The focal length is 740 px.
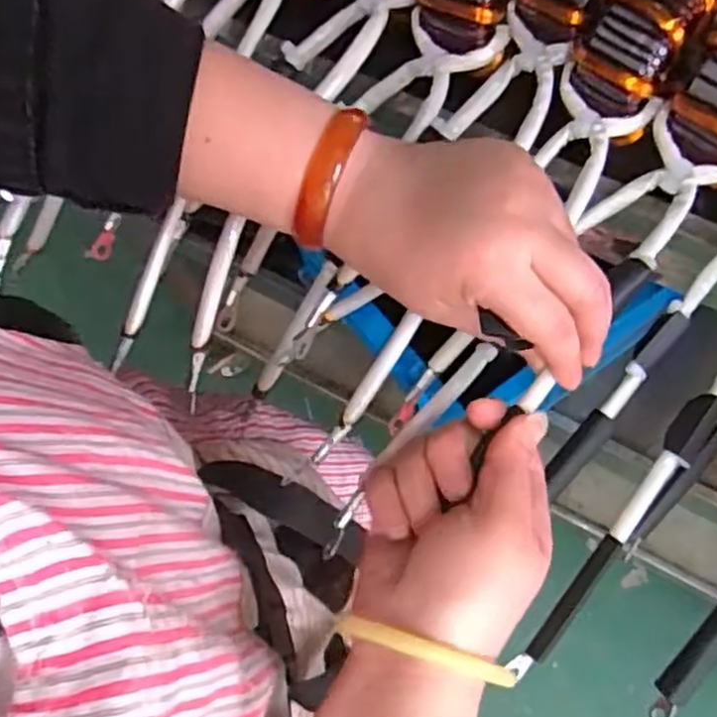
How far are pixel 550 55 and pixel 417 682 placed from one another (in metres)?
0.305

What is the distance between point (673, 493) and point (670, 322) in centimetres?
7.8

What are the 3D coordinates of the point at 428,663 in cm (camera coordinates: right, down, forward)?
(2.4, 10.6, 25.0)

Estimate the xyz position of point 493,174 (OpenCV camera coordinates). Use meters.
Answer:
(0.053, -0.071, 0.290)

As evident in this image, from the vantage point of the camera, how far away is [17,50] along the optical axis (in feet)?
0.957

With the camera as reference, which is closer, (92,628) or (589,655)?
(92,628)

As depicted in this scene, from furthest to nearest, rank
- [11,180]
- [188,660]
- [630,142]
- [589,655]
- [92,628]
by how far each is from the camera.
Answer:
[589,655], [630,142], [11,180], [188,660], [92,628]

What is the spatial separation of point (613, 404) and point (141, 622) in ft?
0.768

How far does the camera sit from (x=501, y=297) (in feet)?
0.932

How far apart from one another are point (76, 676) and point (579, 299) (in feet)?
0.697

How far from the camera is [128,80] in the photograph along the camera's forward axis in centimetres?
29.8

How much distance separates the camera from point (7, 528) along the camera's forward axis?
171 millimetres

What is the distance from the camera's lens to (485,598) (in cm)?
25.5

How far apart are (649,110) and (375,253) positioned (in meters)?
0.162

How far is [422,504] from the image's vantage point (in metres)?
0.299

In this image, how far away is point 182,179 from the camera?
317mm

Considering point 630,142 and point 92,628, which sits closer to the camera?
point 92,628

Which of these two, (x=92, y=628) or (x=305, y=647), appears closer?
(x=92, y=628)

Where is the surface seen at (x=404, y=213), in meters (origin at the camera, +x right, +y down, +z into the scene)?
(0.018, -0.056, 0.292)

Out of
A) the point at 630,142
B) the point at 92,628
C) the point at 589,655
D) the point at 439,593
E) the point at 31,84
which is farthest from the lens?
the point at 589,655

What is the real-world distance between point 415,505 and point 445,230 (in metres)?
0.110

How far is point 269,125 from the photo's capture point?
1.002 feet

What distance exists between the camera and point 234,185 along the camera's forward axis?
317 millimetres
